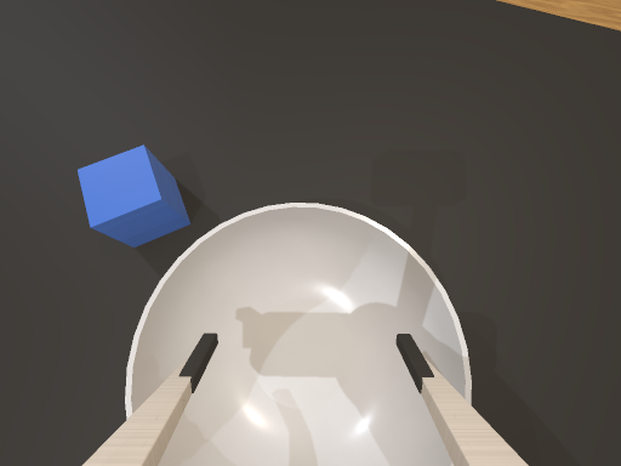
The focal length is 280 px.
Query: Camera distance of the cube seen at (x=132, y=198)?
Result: 18.9 centimeters
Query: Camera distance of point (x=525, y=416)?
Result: 18.6 centimeters
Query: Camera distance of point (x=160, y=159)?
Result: 25.3 centimeters
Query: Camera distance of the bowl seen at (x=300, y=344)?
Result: 19.8 centimeters
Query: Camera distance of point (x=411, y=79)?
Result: 27.9 centimeters
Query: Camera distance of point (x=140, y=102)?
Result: 27.4 centimeters
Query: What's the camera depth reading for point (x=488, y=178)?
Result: 24.2 centimeters
